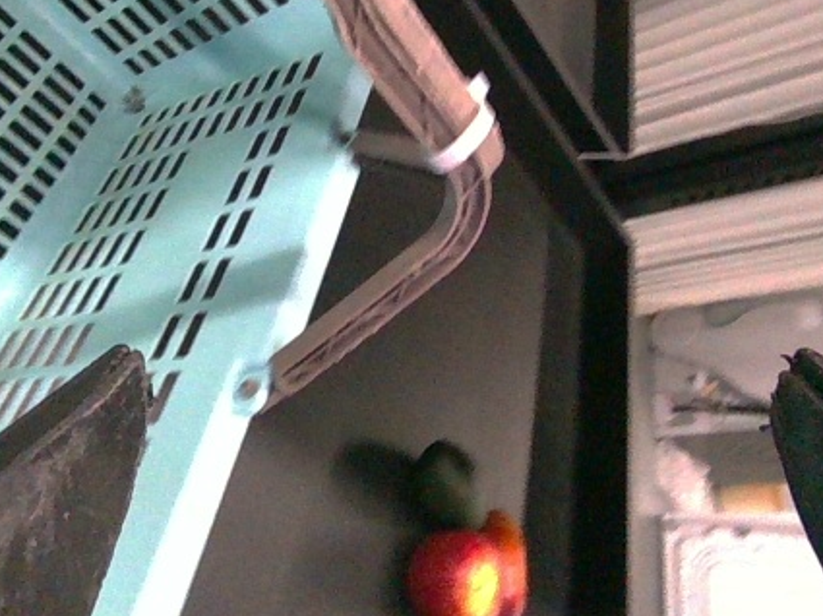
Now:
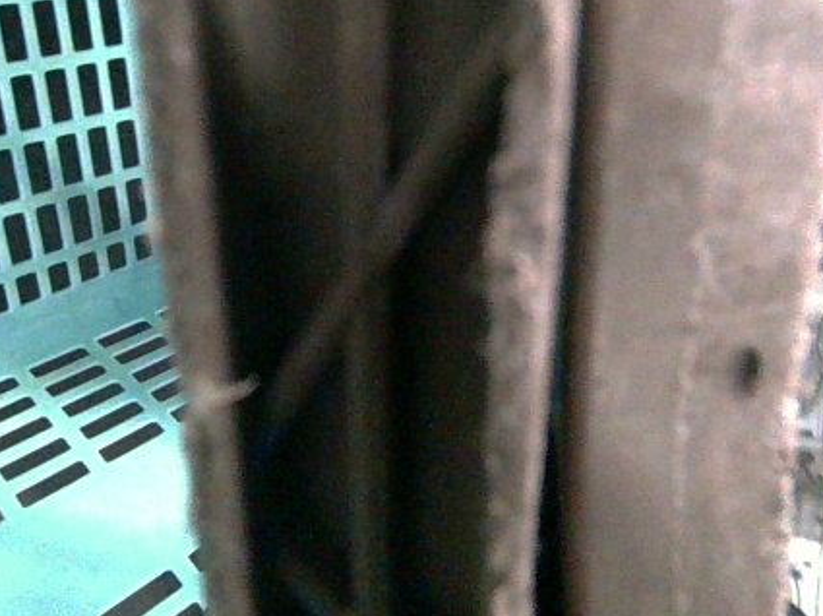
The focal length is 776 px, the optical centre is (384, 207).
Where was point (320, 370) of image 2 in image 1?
moved
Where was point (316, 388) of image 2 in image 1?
moved
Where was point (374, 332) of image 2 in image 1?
moved
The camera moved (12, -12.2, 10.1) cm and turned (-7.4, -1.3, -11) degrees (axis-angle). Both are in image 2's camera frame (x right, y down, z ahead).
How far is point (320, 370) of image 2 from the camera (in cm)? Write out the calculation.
Same point in image 1: it moved, so can't triangulate
Depth by eye: about 5.5 cm
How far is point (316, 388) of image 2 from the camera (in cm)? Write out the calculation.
Same point in image 1: it moved, so can't triangulate
Depth by eye: about 5.6 cm
